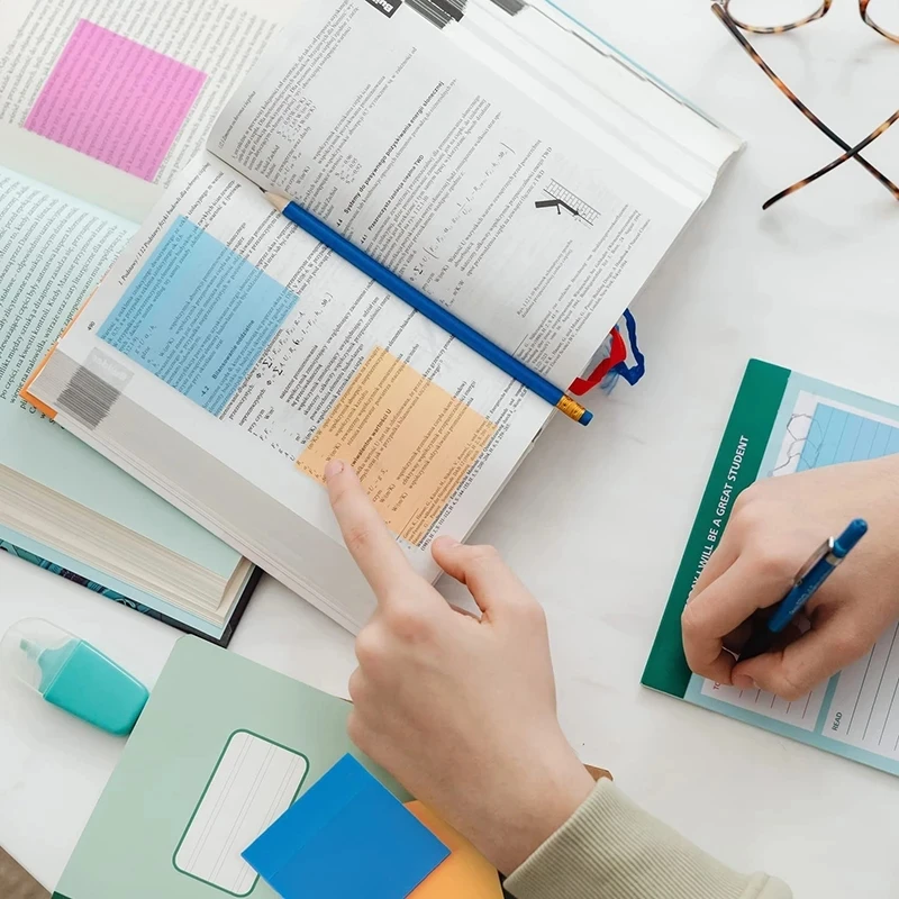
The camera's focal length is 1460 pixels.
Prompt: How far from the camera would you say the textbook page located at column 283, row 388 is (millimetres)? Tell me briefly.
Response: 742 mm from the camera.

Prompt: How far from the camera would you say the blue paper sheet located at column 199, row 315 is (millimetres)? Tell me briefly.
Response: Estimated at 742 mm.

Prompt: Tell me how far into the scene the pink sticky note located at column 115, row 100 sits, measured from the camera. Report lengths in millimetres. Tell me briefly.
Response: It's 798 mm away.

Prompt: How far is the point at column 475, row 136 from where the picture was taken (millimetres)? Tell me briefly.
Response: The depth is 735 mm.

